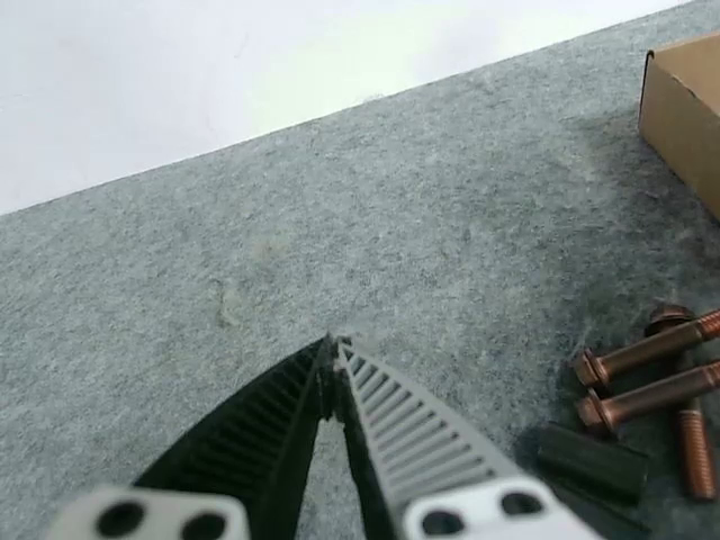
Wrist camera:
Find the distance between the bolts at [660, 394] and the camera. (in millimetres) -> 182 millimetres
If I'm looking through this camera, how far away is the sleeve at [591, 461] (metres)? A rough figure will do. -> 0.17 metres
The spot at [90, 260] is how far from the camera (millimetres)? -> 385 millimetres
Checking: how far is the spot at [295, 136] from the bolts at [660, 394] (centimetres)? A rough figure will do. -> 34 centimetres
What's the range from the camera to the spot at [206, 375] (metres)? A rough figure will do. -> 0.27 metres
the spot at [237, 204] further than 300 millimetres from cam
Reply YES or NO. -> YES
